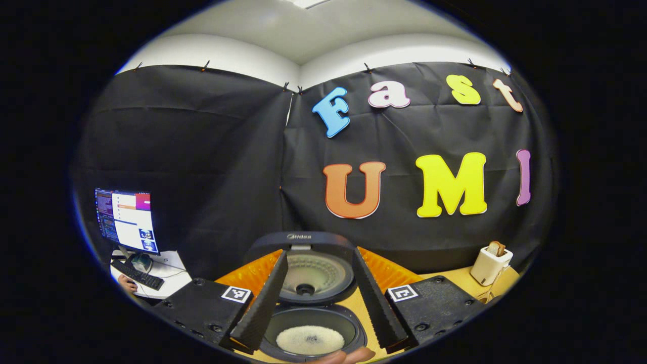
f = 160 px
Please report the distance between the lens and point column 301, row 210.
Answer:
It's about 83.0 centimetres away.
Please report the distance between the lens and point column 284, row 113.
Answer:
It's about 96.4 centimetres away.
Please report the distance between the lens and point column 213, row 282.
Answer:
It's about 6.1 centimetres away.
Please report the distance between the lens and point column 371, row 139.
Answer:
It's about 72.0 centimetres away.
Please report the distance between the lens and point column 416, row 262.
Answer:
It's about 55.4 centimetres away.
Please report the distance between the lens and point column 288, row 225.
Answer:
It's about 86.6 centimetres away.
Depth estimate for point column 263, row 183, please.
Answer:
That's 84.5 centimetres.
